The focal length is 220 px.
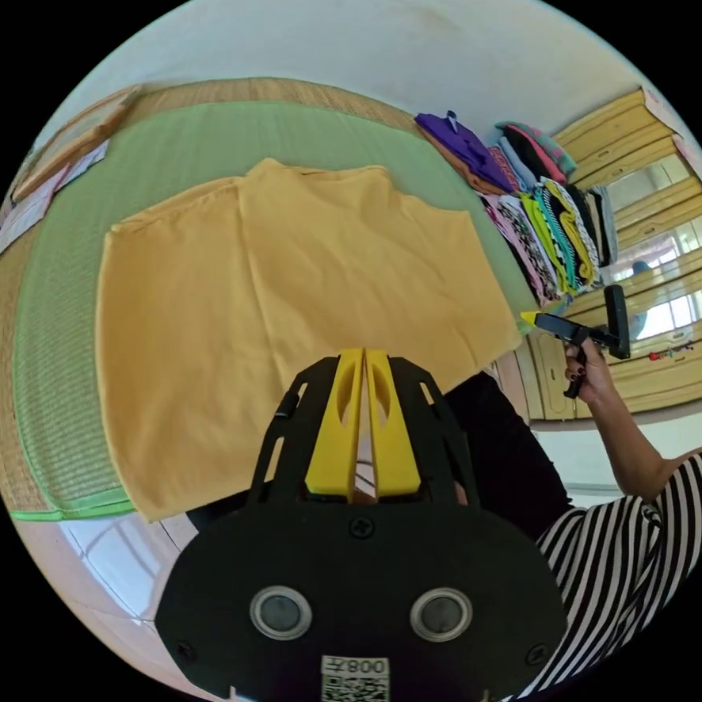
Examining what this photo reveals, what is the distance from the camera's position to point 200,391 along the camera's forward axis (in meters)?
0.209

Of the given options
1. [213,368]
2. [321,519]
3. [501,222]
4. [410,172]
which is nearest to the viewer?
[321,519]

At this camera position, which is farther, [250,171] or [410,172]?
[410,172]

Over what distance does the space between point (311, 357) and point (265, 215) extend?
22.6 cm

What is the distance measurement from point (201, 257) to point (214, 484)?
0.895ft

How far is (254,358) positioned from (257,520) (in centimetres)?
21.5

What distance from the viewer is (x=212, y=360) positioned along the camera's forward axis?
22.1 centimetres

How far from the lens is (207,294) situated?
9.21 inches

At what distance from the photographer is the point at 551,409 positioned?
4.852 feet

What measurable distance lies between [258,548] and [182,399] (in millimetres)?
227

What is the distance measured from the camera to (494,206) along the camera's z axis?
0.714 metres

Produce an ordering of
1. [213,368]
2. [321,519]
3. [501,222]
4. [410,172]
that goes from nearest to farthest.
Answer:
1. [321,519]
2. [213,368]
3. [410,172]
4. [501,222]

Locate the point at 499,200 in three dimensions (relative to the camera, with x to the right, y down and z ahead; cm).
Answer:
(63.3, -66.5, 70.6)

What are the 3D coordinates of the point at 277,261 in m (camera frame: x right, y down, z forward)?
(-0.098, -0.120, 0.278)

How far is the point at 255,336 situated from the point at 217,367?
5.6 cm

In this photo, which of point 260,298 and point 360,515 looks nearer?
point 360,515

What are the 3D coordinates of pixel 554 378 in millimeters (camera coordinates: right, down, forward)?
(1808, 226, 1469)

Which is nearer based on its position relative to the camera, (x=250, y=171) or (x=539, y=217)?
(x=250, y=171)

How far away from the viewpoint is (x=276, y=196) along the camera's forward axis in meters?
0.296

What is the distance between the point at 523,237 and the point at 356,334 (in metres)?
0.916

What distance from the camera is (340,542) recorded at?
1.65 inches

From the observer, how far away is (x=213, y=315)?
0.761ft

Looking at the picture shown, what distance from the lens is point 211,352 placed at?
0.728 feet
